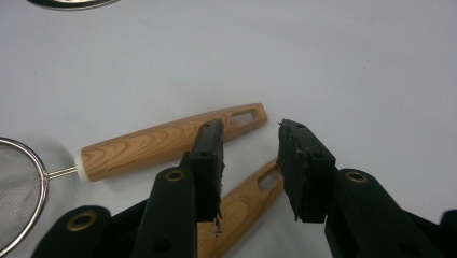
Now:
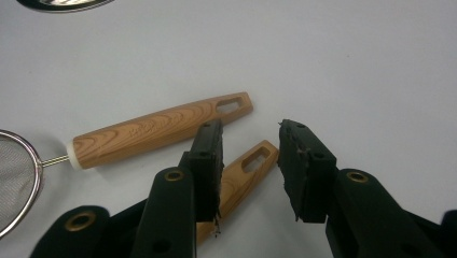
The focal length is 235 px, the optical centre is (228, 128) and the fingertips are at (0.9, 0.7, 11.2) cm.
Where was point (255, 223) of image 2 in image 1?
[268, 240]
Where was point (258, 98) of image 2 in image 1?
[271, 108]
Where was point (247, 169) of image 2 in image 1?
[262, 186]
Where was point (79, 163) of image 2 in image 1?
[87, 176]
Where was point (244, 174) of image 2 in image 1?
[259, 192]
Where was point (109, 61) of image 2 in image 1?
[116, 64]
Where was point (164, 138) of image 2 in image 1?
[176, 151]
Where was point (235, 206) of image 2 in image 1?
[251, 225]
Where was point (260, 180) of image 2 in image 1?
[275, 198]
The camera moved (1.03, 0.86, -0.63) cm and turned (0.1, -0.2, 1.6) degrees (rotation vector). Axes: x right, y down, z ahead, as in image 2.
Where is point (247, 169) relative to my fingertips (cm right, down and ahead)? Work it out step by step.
Same point in image 1: (262, 186)
Lens distortion: small
Corrected for the turn = (262, 186) rotated by (-0.1, 0.2, -1.6) degrees = (264, 185)
Shift in x = 264 − 247 = 17 px
Pixels from centre = 264 − 228 = 36 px
Depth = (focal length × move right − pixels from centre × move ahead) ÷ shift = (235 × 1.03 − 36 × (-0.63)) ÷ 17 = (242.05 − (-22.68)) ÷ 17 = 264.73 ÷ 17 = 15.6 cm
Right of the camera = (x − centre x) × depth ÷ focal length = (247 − 228) × 15.6 ÷ 235 = 1.3 cm
Down from the camera = (y − centre y) × depth ÷ focal length = (169 − 128) × 15.6 ÷ 235 = 2.7 cm
Offset = (right, down, depth) − fingertips = (1.3, 2.7, 15.6) − (0.9, 0.7, 11.2) = (0.4, 2.0, 4.4) cm
Between the fingers? no
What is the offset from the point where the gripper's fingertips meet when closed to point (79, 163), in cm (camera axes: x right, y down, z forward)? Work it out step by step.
Same point in image 1: (87, 176)
Lens distortion: small
Corrected for the turn = (87, 176) rotated by (-0.1, 0.2, -1.6) degrees = (89, 180)
Shift in y = 180 − 163 = 17 px
Pixels from centre = 180 − 128 = 52 px
Depth = (focal length × move down − pixels from centre × move ahead) ÷ shift = (235 × 0.86 − 52 × (-0.63)) ÷ 17 = (202.1 − (-32.76)) ÷ 17 = 234.86 ÷ 17 = 13.8 cm
Right of the camera = (x − centre x) × depth ÷ focal length = (79 − 228) × 13.8 ÷ 235 = -8.7 cm
Down from the camera = (y − centre y) × depth ÷ focal length = (163 − 128) × 13.8 ÷ 235 = 2.1 cm
Offset = (right, down, depth) − fingertips = (-8.7, 2.1, 13.8) − (0.9, 0.7, 11.2) = (-9.6, 1.4, 2.6) cm
Between the fingers? no
